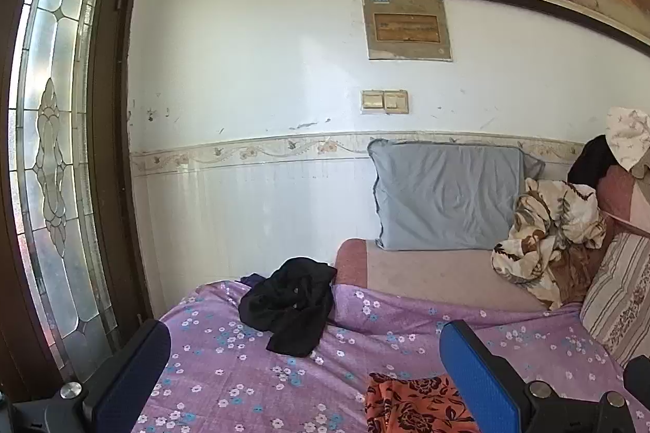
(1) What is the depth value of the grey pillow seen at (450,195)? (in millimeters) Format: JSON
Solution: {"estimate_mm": 980}
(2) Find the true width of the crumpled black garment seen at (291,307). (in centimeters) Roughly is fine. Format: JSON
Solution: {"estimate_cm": 26}
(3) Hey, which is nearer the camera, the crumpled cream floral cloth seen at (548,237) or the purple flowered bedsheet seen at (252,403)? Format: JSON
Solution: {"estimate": "purple flowered bedsheet"}
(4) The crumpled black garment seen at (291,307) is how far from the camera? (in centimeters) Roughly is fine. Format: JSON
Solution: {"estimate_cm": 90}
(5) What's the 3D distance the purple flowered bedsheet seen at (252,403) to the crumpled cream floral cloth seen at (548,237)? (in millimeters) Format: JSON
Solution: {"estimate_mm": 1000}
